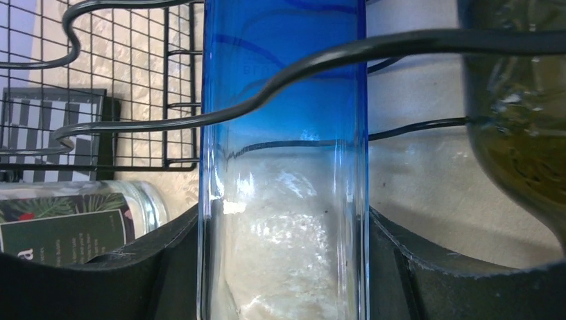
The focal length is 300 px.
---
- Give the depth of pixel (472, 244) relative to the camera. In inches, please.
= 5.4
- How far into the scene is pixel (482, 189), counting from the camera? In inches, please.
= 5.3
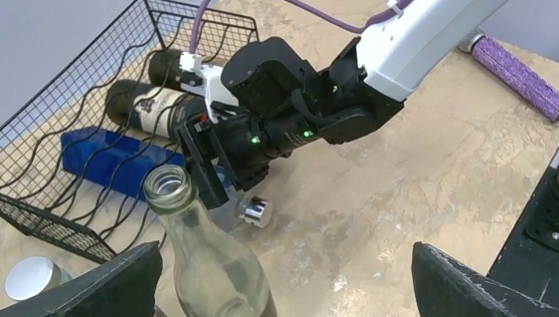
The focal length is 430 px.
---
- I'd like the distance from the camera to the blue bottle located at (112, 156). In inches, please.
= 23.2
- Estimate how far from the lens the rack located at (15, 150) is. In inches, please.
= 28.1
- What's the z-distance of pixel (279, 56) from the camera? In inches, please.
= 15.6
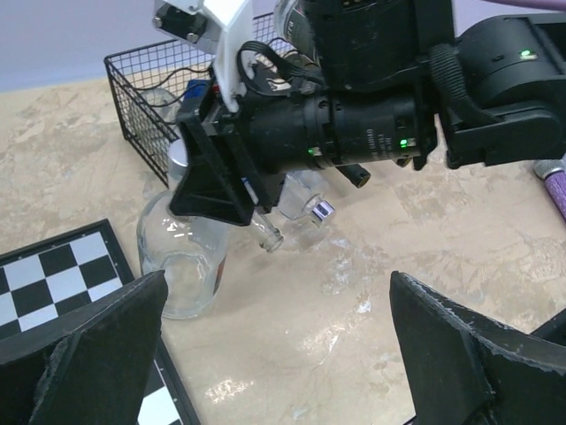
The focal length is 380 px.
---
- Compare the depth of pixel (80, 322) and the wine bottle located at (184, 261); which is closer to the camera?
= pixel (80, 322)
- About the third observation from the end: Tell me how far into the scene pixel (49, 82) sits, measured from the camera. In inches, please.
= 15.8
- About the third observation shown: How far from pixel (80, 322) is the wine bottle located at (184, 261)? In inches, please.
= 11.0
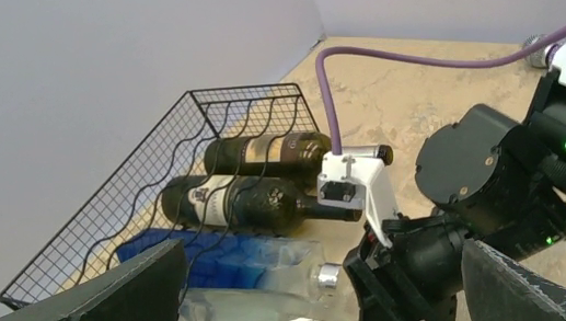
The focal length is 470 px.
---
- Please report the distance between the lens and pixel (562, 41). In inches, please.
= 11.3
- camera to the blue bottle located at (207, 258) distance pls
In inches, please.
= 22.2
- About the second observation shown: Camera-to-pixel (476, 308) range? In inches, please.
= 3.5
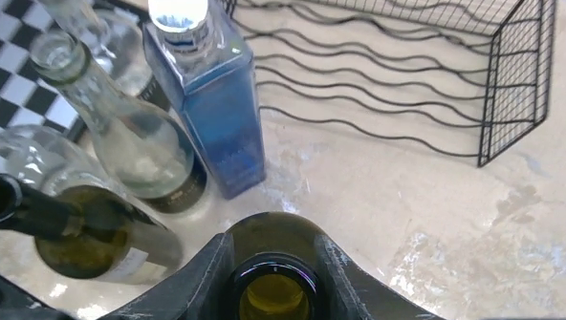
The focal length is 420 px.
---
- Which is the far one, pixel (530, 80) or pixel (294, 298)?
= pixel (530, 80)
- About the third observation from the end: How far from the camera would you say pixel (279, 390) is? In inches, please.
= 17.2
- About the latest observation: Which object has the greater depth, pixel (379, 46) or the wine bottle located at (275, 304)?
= pixel (379, 46)
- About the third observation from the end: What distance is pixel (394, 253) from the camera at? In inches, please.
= 22.5
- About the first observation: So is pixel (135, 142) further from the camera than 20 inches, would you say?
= No.
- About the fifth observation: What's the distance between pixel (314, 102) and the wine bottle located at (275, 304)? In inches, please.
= 17.9
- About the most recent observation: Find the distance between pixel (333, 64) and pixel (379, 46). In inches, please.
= 2.7
